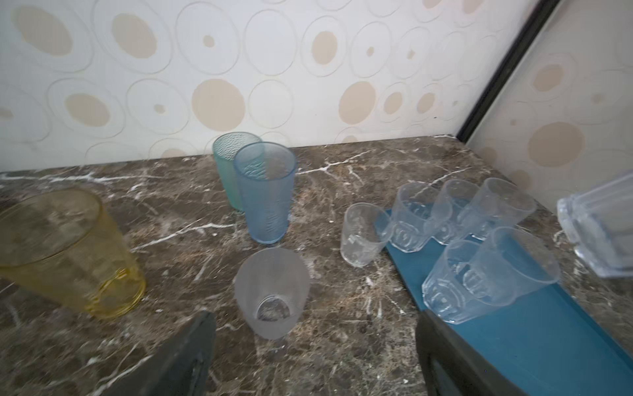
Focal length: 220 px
Of the dark teal tray @ column 539, row 339 and the blue tumbler @ column 262, row 188, the object located closer to the end-effector's fingertips is the blue tumbler.
Which way the teal tumbler @ column 227, row 145 moves to reach the dark teal tray @ column 539, row 339, left or right in the image: right.
The vertical direction in the picture that takes the teal tumbler @ column 227, row 145 to the dark teal tray @ column 539, row 339 is down.
